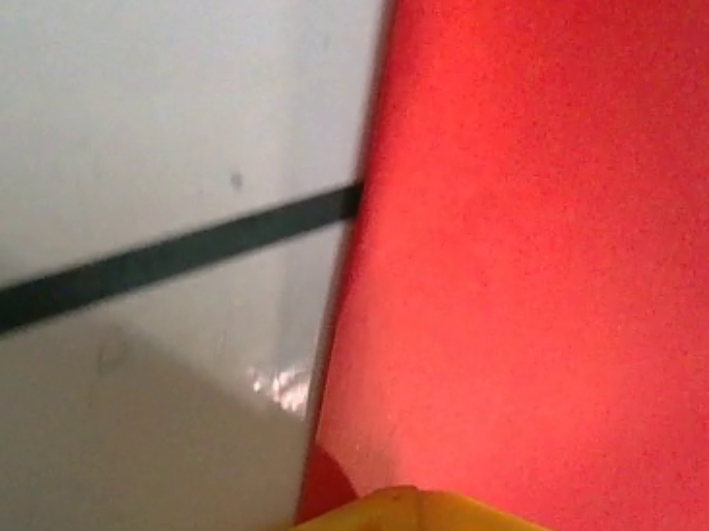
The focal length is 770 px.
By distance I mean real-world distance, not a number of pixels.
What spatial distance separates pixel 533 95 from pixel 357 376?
44mm

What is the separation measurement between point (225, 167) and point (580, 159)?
0.194 ft

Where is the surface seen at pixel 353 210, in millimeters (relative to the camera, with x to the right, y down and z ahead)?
(0, -6, 84)

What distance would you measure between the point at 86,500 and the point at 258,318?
0.074 feet

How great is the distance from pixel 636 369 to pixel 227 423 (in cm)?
8.1

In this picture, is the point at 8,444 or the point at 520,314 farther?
the point at 520,314

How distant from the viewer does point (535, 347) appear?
0.110 meters

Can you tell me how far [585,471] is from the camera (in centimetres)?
12.5

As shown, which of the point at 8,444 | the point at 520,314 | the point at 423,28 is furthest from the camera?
the point at 520,314

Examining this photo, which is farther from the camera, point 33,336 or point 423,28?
point 423,28

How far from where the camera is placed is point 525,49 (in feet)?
0.323

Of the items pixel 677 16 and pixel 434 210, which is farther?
pixel 677 16

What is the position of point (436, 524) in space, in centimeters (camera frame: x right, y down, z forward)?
(0.9, 2.7, 8.1)

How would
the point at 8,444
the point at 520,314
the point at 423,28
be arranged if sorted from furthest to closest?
1. the point at 520,314
2. the point at 423,28
3. the point at 8,444

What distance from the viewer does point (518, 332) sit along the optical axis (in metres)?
0.107

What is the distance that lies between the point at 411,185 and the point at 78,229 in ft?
0.127

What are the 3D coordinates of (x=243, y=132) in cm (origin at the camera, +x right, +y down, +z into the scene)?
(-1.1, -1.3, 7.3)

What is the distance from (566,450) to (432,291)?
0.144ft

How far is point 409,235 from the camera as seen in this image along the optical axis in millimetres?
90

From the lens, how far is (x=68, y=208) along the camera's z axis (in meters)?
0.064

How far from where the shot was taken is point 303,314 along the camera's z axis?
0.268 ft

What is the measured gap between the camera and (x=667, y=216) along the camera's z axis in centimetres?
13.0

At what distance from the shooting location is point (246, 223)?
75 mm
